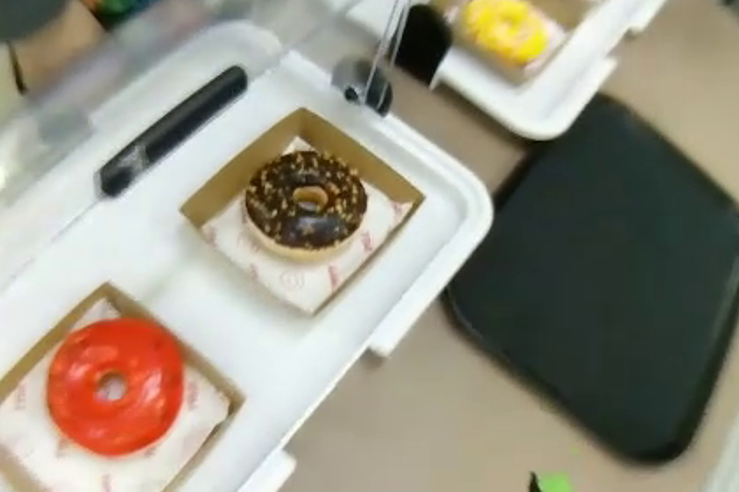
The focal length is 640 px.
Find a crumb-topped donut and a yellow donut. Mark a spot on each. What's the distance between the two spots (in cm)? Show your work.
Crumb-topped donut: at (308, 199), depth: about 48.1 cm
Yellow donut: at (502, 23), depth: about 58.9 cm
Difference in the image plane: about 28.7 cm
Depth difference = 58.9 - 48.1 = 10.8 cm
Total distance = sqrt(difference in the image plane^2 + depth difference^2) = sqrt(28.7^2 + 10.8^2) = 30.7 cm
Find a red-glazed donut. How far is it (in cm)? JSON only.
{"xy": [116, 371], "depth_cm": 39.8}
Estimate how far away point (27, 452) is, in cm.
39.5
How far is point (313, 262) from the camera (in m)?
0.474
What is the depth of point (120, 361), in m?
0.396
